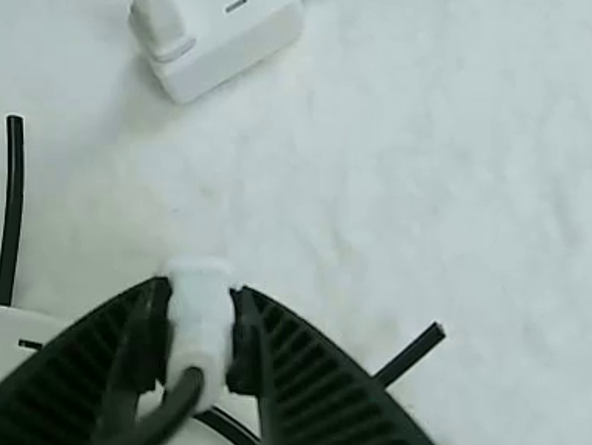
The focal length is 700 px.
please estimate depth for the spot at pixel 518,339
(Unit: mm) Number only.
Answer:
178
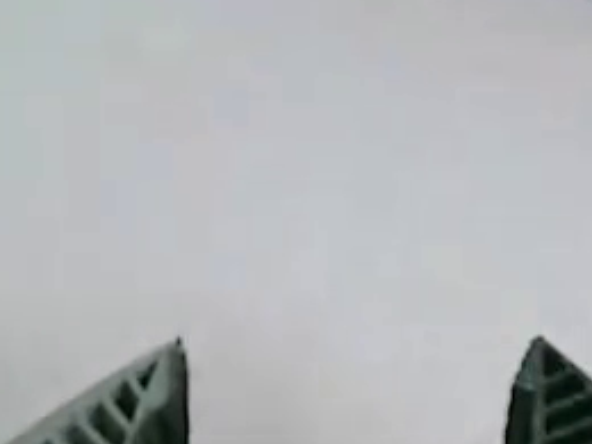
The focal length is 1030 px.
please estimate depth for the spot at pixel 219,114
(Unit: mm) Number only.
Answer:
404
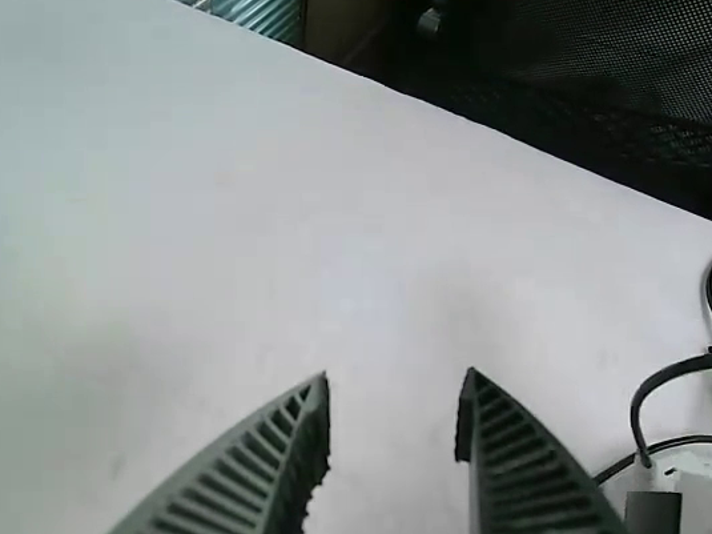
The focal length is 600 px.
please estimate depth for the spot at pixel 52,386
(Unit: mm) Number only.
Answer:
285
